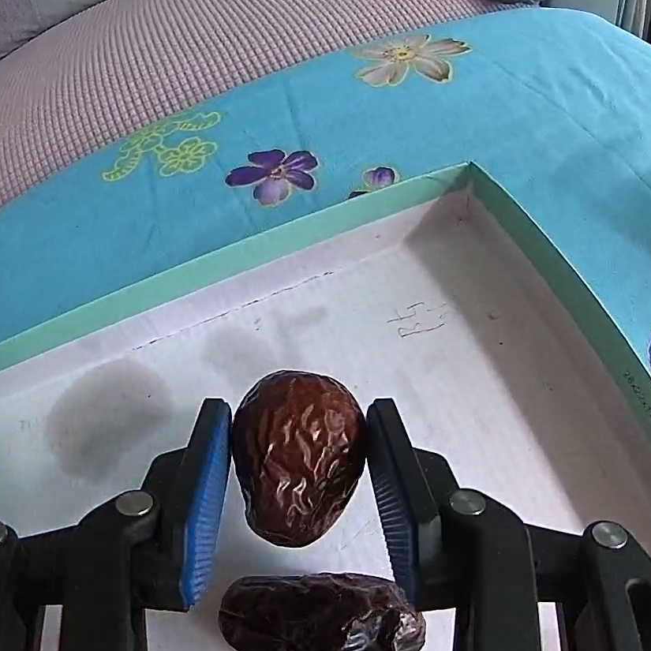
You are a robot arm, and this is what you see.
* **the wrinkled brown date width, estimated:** 0.030 m
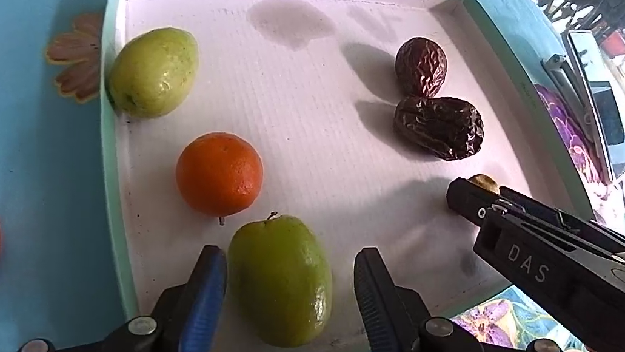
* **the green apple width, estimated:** 0.035 m
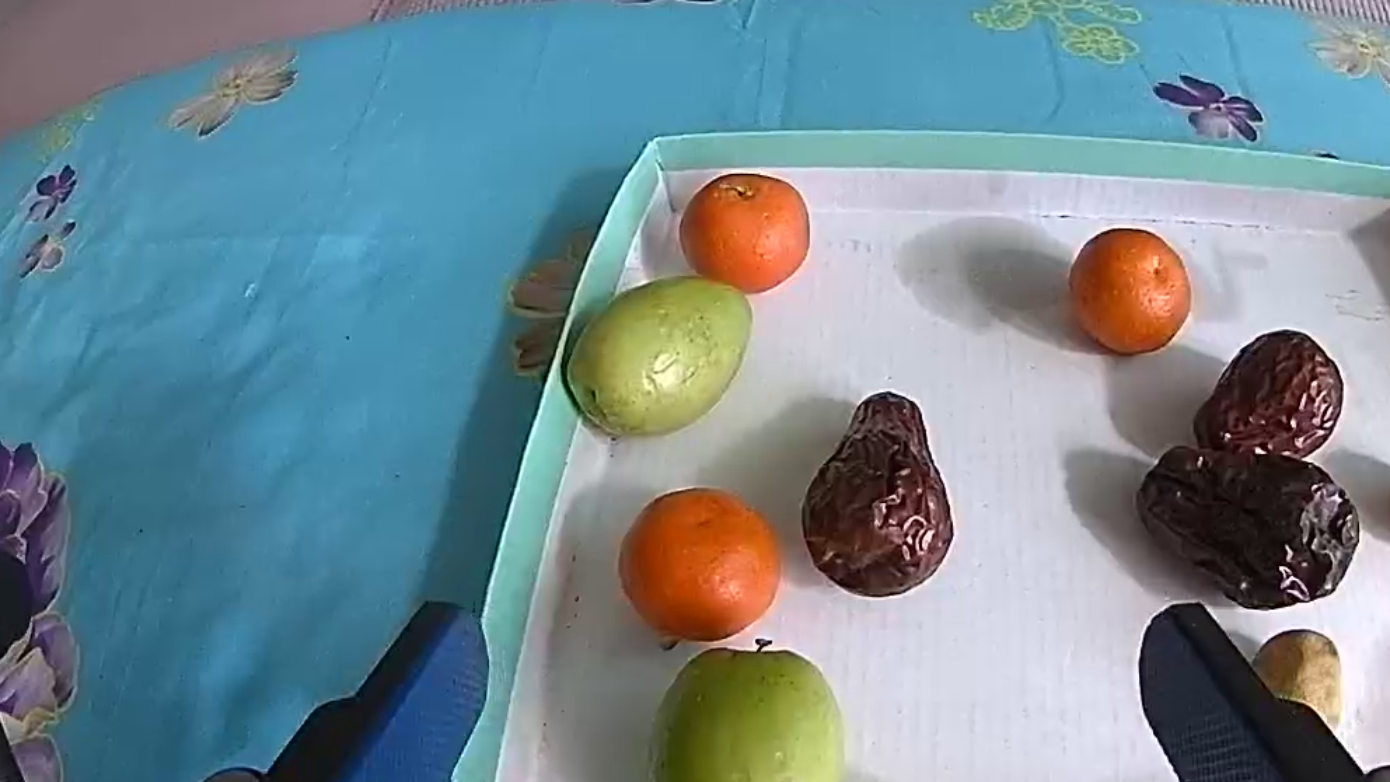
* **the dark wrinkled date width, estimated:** 0.032 m
